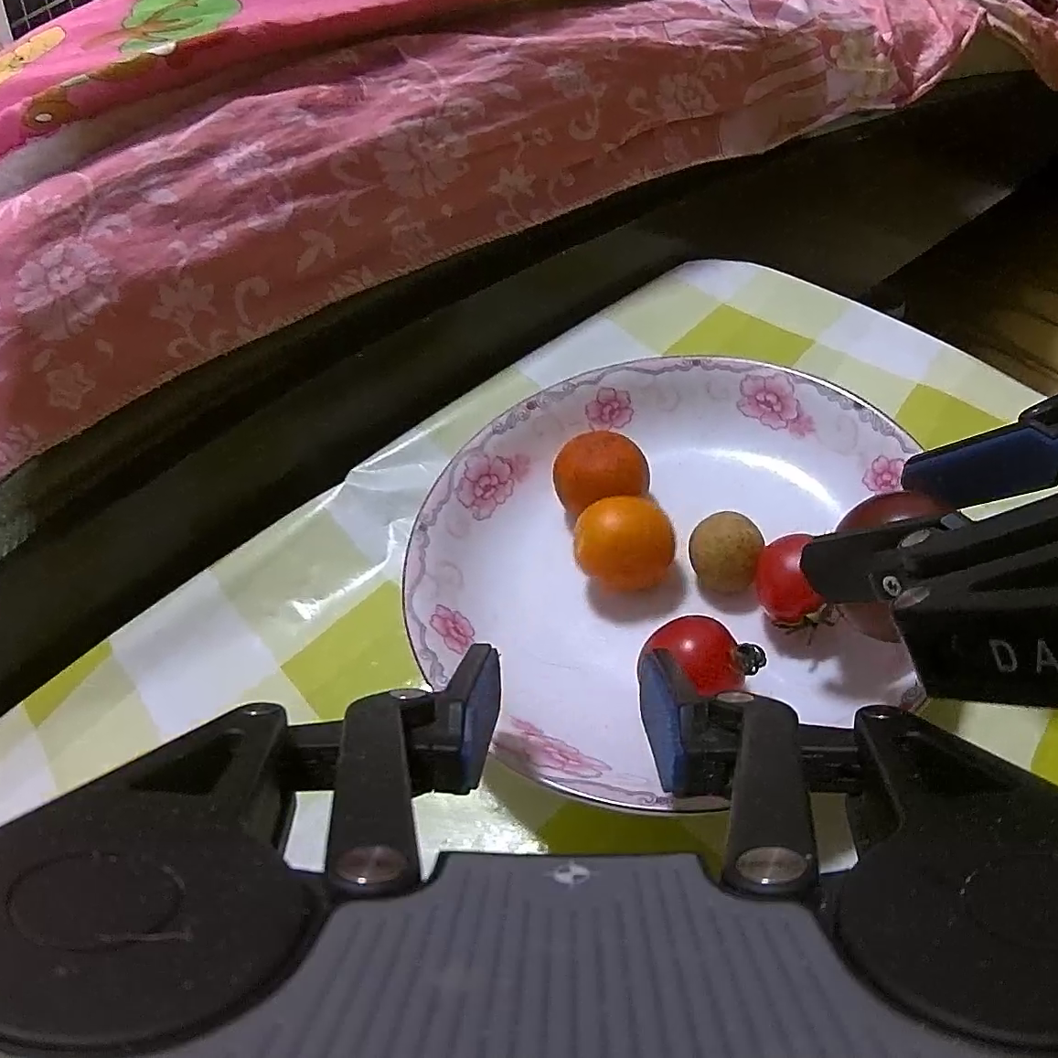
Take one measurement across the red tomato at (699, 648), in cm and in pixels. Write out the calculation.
Physical size ≈ 2.6 cm
Opposite edges: (665, 624), (741, 679)
Apparent size = √((741 - 665)² + (679 - 624)²) = 94 px
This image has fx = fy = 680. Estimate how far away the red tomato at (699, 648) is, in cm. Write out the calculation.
Distance = focal length · physical size / apparent size = 680 · 2.6 / 94 = 18.8 cm
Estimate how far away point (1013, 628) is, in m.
0.08
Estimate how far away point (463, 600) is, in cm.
22.1
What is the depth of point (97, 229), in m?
0.20
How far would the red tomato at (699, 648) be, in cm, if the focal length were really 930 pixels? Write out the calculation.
Distance = focal length · physical size / apparent size = 930 · 2.6 / 94 = 25.7 cm
